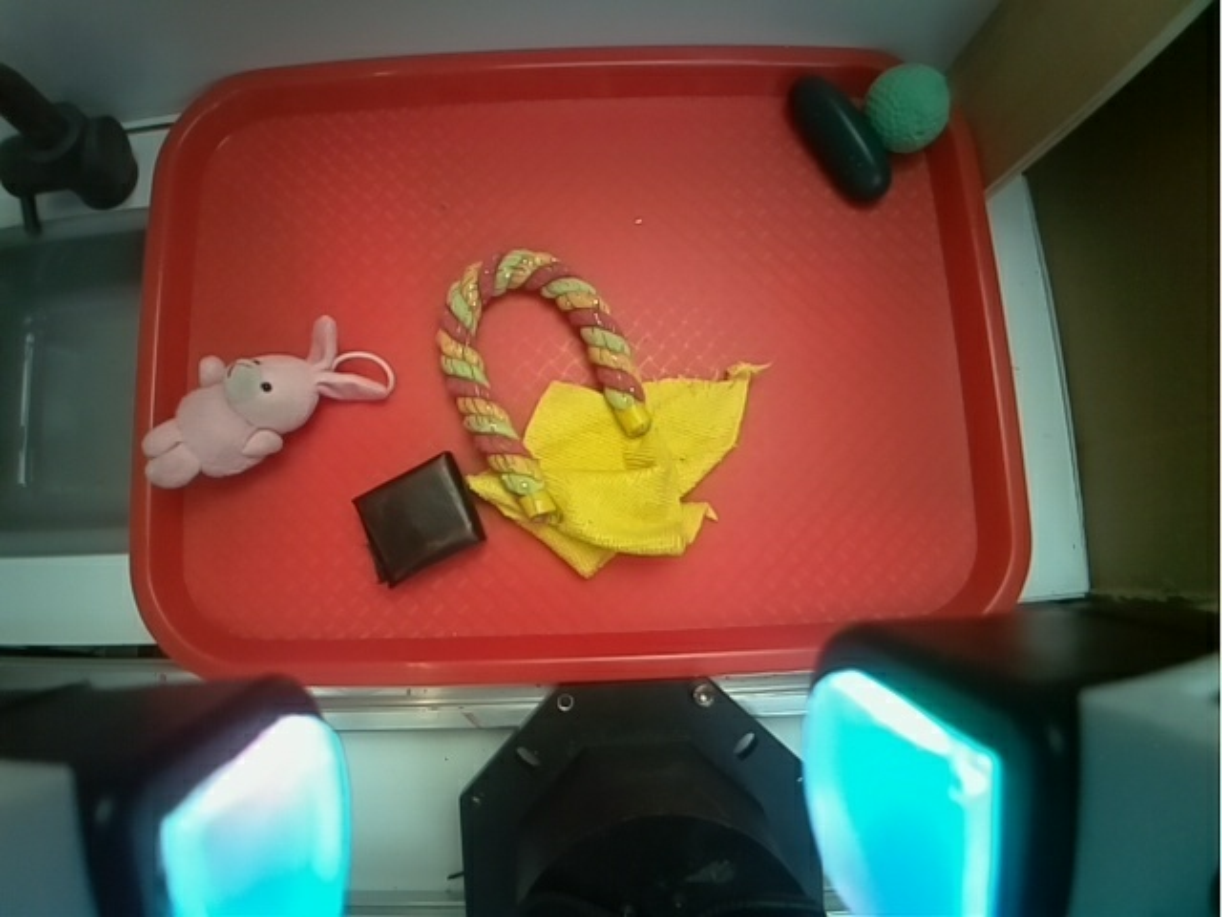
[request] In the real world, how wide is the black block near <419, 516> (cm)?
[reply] ~5.0 cm
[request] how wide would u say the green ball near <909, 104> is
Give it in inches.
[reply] ~1.5 in
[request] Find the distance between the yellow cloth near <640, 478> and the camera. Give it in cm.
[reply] ~26.8 cm
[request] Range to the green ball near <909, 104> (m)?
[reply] ~0.283 m
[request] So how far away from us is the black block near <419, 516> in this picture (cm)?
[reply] ~27.4 cm
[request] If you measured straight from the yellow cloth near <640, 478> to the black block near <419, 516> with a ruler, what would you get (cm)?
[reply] ~9.7 cm
